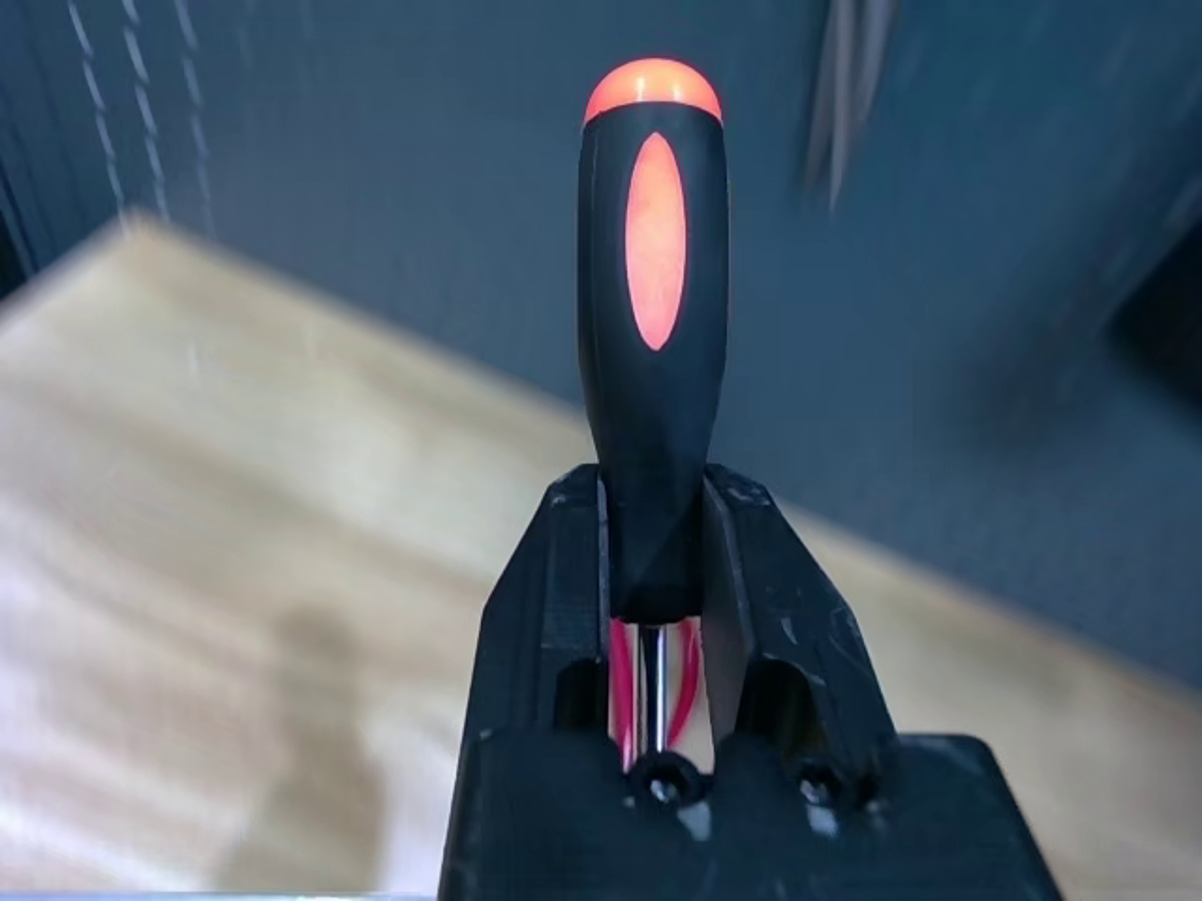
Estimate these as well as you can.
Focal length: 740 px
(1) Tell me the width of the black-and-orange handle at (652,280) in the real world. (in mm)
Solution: 22 millimeters
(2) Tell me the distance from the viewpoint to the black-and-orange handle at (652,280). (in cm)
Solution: 11.0 centimeters
